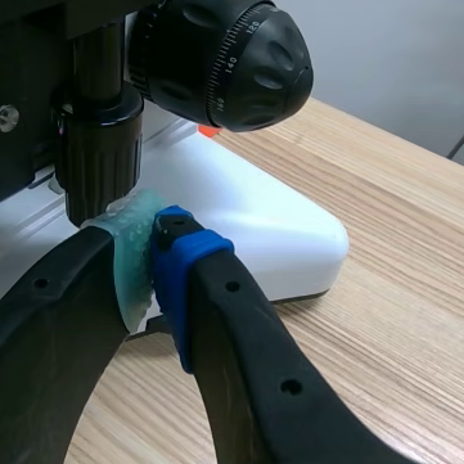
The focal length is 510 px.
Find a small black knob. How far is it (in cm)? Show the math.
Position in the image: (219, 57)
Edges: (133, 35), (311, 70)
Apparent size = √((311 − 133)² + (70 − 35)²) = 181 px
Physical size ≈ 6.2 cm
Distance = focal length × physical size ÷ apparent size = 510 × 6.2 ÷ 181 = 17.5 cm
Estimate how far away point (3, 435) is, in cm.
7.2
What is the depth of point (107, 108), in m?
0.14
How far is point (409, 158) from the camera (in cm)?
37.8
